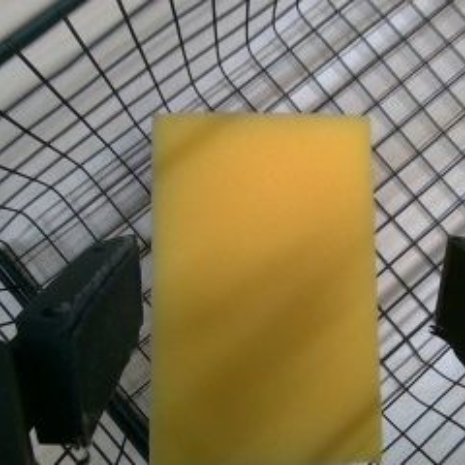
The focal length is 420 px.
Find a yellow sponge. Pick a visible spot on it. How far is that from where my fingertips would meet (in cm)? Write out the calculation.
Where the fingertips would meet: pixel (289, 260), depth ≈ 11.4 cm
Yellow sponge: pixel (266, 353), depth ≈ 12.2 cm
Ahead = object depth - fingertip depth = 12.2 - 11.4 = 0.8 cm
Right of the fingertips ≈ -0.6 cm
Down from the fingertips ≈ 2.8 cm
Distance = sqrt(ahead^2 + right^2 + down^2) = sqrt(0.8^2 + (-0.6)^2 + 2.8^2) = 3.0 cm
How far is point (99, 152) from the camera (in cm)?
15.9
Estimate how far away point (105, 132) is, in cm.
16.1
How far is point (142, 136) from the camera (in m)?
0.162
